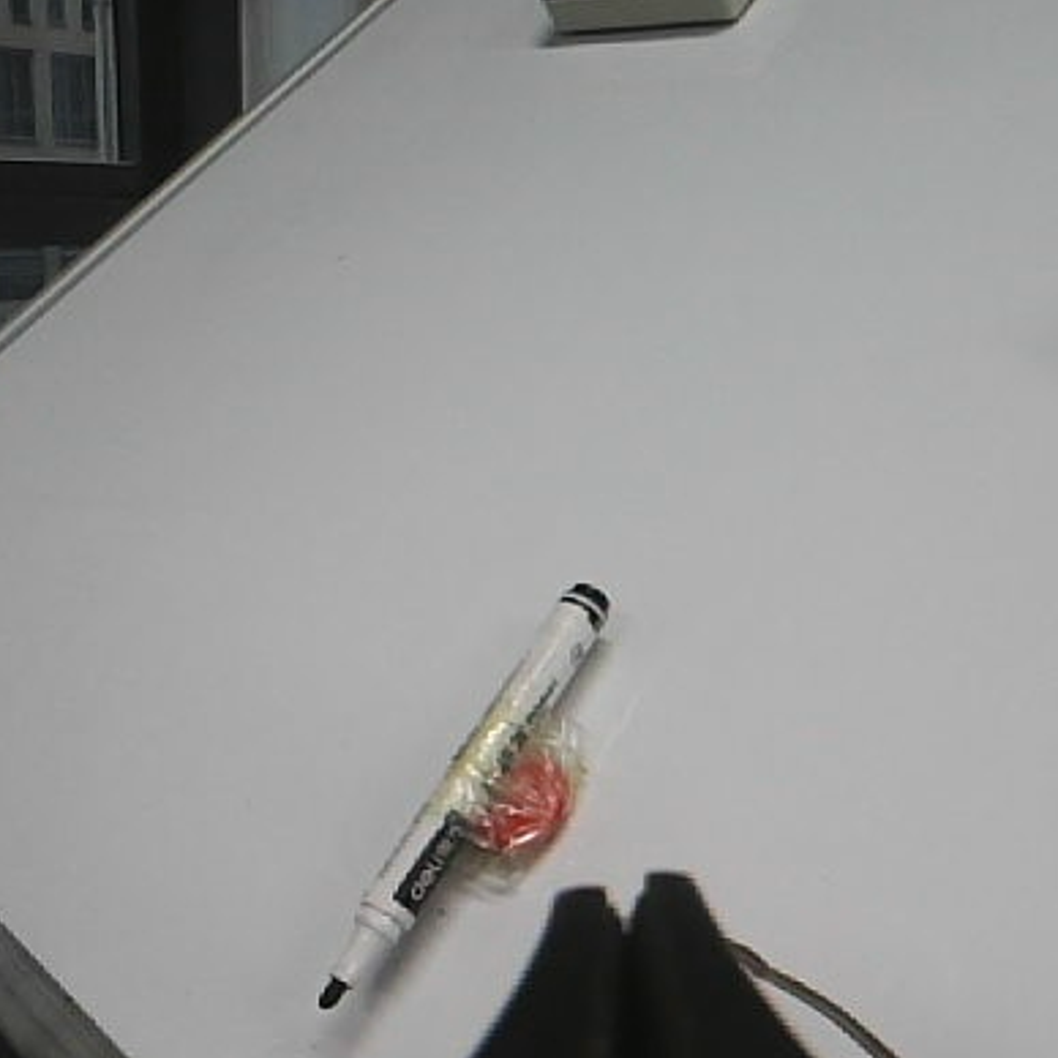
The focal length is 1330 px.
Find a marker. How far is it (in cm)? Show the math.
Pixel: (388, 912)
Edges: (324, 1008), (596, 590)
Size in the image = sqrt((596 - 324)^2 + (1008 - 590)^2) = 499 px
Real size ≈ 13.8 cm
Depth = focal length * real size / size in the image = 1330 * 13.8 / 499 = 36.8 cm
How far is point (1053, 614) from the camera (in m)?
0.356
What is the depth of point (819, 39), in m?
0.585
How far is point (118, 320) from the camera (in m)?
0.671
